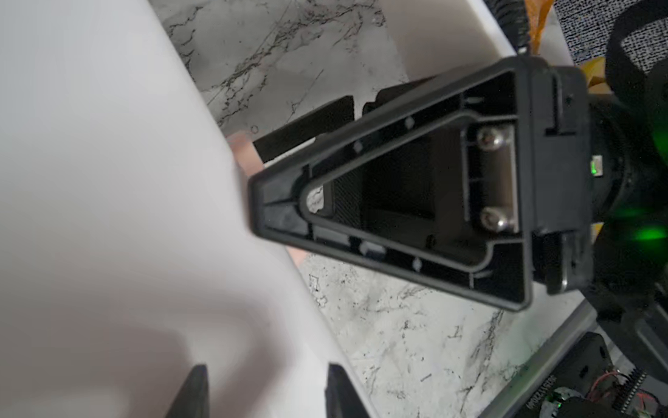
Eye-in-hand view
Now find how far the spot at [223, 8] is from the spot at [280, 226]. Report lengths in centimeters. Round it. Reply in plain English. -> As the crow flies, the spot at [280, 226] to the spot at [223, 8] is 19 centimeters.
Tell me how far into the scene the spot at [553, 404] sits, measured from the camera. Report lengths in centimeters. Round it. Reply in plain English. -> From the viewpoint of this photo, the spot at [553, 404] is 40 centimeters away.
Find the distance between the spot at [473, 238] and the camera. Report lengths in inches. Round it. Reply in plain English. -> The spot at [473, 238] is at a depth of 6 inches.
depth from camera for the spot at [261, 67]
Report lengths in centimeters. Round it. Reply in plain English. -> The distance between the lens and the spot at [261, 67] is 27 centimeters.
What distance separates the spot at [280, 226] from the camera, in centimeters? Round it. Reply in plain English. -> In this image, the depth of the spot at [280, 226] is roughly 12 centimeters.
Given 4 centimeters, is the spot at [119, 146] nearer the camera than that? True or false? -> False.
